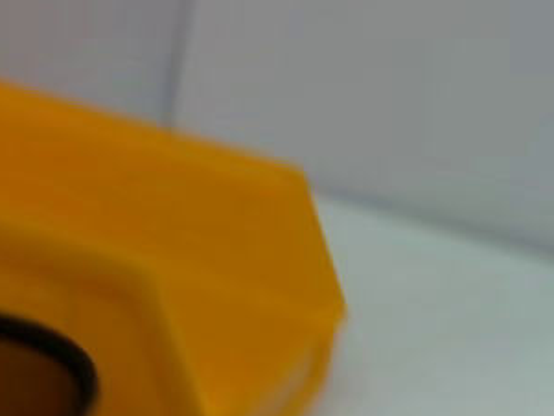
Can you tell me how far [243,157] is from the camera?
1.595 ft

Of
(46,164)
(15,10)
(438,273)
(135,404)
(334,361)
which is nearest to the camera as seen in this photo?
(135,404)

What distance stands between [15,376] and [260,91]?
1.682ft

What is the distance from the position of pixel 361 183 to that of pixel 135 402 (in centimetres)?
47.1

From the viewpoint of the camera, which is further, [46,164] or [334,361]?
[334,361]

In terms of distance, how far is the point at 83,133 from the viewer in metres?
0.51

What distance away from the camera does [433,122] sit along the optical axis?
802 mm

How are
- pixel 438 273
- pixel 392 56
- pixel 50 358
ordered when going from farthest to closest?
1. pixel 392 56
2. pixel 438 273
3. pixel 50 358

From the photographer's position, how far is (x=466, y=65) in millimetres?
784

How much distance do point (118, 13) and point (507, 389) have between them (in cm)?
36.0

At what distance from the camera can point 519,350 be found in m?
0.63

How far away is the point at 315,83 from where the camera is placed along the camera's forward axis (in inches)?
32.43

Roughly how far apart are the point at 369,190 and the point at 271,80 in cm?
10.8

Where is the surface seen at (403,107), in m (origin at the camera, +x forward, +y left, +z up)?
(0.806, -0.091, 0.073)

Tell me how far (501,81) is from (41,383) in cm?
51.1

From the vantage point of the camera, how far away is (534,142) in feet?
2.57

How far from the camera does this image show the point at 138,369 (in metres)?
0.38

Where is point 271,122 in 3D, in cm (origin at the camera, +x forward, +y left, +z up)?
(84.2, 0.4, 6.4)

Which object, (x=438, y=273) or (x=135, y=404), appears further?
(x=438, y=273)

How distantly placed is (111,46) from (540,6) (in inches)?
11.37

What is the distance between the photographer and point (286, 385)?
44.3cm

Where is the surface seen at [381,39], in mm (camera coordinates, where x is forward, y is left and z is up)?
(800, -75, 120)

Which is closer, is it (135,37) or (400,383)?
(400,383)
